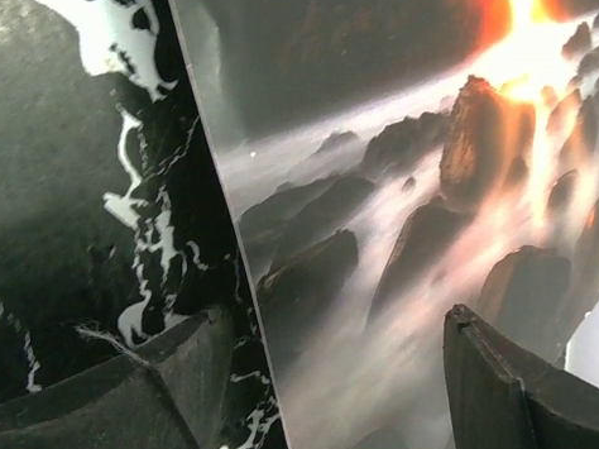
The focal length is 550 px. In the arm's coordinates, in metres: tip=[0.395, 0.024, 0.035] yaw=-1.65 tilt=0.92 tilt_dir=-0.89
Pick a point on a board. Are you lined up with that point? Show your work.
Board: pixel (407, 65)
Spot straight below the gripper: (298, 300)
Offset right in the image ~ 0.047 m
Offset up in the image ~ 0.066 m
Image right, in the arm's axes = (cos(yaw), sin(yaw)) = (cos(-1.65), sin(-1.65)) = (-0.079, -0.997)
Image up, in the arm's axes = (-sin(yaw), cos(yaw)) = (0.997, -0.079)
Move = offset right * image right + offset up * image up = 0.047 * (-0.079, -0.997) + 0.066 * (0.997, -0.079) = (0.062, -0.052) m
Goal = tip + move = (0.395, 0.024) + (0.062, -0.052) = (0.457, -0.028) m
Length of the move = sqrt(0.062**2 + (-0.052)**2) = 0.081 m
Lined up (within 0.02 m)? 0.081 >= 0.02, so no
